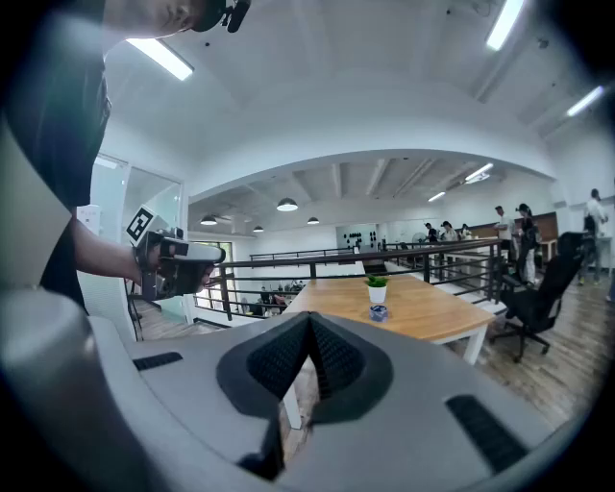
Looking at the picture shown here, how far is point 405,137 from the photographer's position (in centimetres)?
133.3

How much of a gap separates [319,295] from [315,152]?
1.58m

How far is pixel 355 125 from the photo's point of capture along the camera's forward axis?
4.843ft

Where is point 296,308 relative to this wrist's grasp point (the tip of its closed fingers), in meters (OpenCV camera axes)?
(-0.068, 0.322, 0.680)

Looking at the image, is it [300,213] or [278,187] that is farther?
[300,213]

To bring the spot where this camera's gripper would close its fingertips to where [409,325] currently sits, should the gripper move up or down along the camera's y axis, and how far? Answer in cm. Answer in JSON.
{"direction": "down", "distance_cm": 28.1}

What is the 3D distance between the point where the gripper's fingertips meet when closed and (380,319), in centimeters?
61.1

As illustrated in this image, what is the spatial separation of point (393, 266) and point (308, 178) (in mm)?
4870

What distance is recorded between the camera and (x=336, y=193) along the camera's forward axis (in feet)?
21.19

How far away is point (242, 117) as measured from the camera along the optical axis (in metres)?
1.84

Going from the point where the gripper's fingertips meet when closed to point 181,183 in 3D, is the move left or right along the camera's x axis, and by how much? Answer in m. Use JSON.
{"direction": "left", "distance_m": 2.165}

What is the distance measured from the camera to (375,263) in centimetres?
662.6

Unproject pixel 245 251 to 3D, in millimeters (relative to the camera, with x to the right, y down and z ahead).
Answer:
(-3623, 442, 7809)

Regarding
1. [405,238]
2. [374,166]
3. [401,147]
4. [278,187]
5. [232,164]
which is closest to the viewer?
[401,147]

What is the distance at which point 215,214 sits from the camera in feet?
17.93

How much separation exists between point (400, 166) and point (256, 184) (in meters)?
5.06

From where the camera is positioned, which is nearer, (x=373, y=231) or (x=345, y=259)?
(x=345, y=259)

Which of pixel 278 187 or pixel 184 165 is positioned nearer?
pixel 184 165

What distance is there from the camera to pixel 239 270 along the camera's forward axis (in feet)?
23.73

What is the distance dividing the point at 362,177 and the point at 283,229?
15.092 feet

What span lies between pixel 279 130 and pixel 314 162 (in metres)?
0.76

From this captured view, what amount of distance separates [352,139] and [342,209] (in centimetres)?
584.1

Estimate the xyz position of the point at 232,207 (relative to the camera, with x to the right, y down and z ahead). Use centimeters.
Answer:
(-339.8, -159.8, 583.1)

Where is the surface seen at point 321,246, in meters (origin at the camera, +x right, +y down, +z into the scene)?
(0.605, 0.153, 7.384)

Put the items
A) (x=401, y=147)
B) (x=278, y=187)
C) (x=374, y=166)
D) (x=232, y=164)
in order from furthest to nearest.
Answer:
(x=278, y=187)
(x=374, y=166)
(x=232, y=164)
(x=401, y=147)

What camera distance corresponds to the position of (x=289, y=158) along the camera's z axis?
65.28 inches

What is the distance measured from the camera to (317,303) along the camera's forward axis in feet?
2.78
